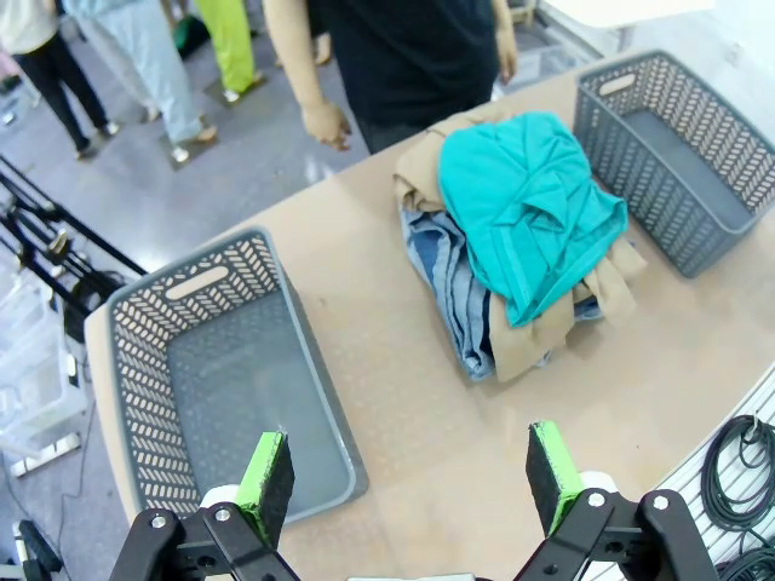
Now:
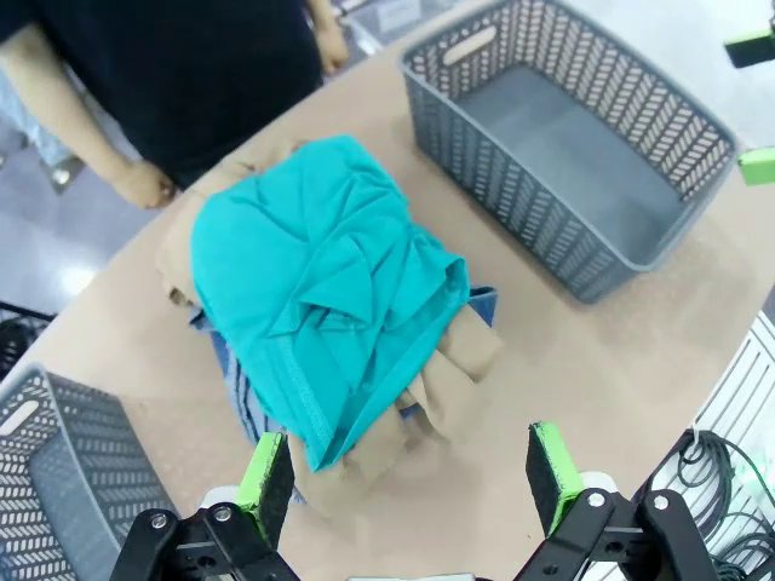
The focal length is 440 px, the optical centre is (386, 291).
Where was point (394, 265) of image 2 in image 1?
[581, 197]
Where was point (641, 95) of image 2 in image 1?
[731, 137]
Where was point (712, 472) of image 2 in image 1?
[765, 461]
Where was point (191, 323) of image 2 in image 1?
[410, 224]
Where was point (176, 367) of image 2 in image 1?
[362, 273]
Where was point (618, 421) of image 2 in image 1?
[707, 367]
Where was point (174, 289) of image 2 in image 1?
[413, 190]
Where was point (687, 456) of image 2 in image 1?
[747, 438]
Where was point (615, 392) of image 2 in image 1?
[706, 345]
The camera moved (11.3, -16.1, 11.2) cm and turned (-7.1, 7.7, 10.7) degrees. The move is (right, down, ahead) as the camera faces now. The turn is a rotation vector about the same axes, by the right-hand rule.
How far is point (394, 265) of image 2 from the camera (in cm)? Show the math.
Same point in image 1: (581, 197)
Lens distortion: too large to triangulate
Depth: about 30.9 cm
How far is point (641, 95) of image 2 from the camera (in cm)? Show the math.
Same point in image 1: (731, 137)
Lens distortion: too large to triangulate
Depth: about 39.1 cm
